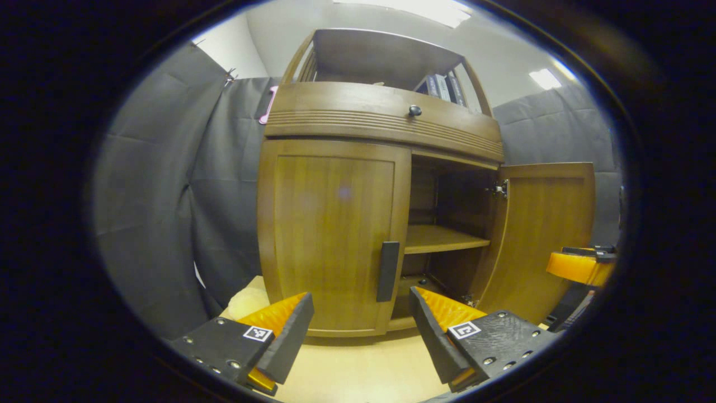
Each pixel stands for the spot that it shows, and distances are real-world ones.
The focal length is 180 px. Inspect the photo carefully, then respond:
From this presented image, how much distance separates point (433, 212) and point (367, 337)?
0.610 m

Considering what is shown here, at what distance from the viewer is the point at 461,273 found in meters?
0.484

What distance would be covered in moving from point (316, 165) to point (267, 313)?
0.278m

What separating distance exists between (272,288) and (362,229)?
0.812 ft

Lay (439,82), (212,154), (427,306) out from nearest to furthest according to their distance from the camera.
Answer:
(427,306) → (439,82) → (212,154)

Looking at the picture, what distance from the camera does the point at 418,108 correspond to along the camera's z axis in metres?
0.309

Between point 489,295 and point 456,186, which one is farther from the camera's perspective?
point 456,186

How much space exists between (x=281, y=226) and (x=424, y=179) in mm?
612

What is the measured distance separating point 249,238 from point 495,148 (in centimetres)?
113.6

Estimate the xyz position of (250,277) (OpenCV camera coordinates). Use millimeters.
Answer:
(-616, 486, 819)

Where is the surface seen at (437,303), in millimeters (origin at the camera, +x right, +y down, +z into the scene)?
(65, 92, 113)

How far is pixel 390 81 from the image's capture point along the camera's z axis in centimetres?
68.1

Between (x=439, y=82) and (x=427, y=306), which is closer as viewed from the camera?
(x=427, y=306)

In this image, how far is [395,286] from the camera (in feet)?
1.097

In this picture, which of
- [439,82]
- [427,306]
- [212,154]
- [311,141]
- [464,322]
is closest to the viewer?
[464,322]

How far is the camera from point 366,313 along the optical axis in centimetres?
34.4

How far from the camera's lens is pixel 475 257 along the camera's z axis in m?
0.432

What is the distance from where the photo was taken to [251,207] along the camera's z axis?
853 mm

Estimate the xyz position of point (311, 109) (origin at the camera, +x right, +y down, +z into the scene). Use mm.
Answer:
(-94, -218, 313)

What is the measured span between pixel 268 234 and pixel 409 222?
56.3cm

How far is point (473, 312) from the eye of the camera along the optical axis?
3.36 inches

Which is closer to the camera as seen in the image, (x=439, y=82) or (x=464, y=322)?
(x=464, y=322)

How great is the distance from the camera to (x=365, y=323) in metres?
0.347
